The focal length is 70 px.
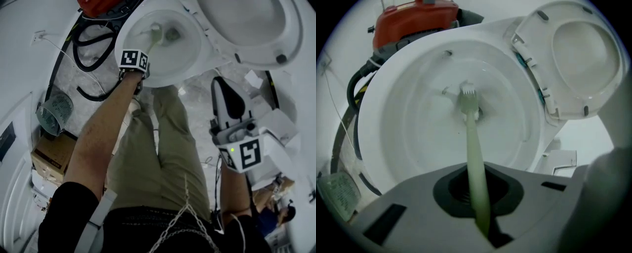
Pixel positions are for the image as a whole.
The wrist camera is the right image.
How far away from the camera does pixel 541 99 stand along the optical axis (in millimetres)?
199

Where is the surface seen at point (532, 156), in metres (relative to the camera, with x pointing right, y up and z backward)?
(0.161, -0.082, -0.166)

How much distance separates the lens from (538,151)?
6.71 inches

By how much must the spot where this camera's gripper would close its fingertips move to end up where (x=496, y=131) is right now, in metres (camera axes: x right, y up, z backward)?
(0.070, 0.036, -0.154)

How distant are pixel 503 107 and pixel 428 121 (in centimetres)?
24.8

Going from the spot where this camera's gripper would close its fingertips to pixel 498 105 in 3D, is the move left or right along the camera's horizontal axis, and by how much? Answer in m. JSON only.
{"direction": "right", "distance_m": 0.077}

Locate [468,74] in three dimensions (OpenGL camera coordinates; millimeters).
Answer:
(-17, 147, -185)

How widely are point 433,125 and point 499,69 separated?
0.25 metres

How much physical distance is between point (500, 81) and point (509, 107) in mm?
97

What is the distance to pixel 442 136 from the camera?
19.9 cm

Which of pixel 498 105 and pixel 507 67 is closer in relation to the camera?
pixel 507 67

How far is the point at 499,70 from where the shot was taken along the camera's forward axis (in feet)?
0.65

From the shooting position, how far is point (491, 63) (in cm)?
17.6

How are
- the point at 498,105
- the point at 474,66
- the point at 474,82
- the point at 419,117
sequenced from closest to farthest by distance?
the point at 419,117, the point at 474,66, the point at 474,82, the point at 498,105

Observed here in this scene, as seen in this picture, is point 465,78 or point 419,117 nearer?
point 419,117

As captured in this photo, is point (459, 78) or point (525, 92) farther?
point (525, 92)

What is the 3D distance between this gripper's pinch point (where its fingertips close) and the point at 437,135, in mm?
138

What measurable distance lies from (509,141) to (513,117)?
90 mm

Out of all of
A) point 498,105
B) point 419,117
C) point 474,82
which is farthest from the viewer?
point 498,105

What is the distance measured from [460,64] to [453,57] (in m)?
0.03

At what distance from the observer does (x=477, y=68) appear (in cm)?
18.0

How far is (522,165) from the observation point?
0.17 metres

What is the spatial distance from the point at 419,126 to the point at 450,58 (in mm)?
176

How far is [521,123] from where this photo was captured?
24.5 centimetres

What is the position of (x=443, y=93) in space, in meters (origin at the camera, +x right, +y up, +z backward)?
(-0.078, 0.083, -0.169)

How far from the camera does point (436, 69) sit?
0.431 feet
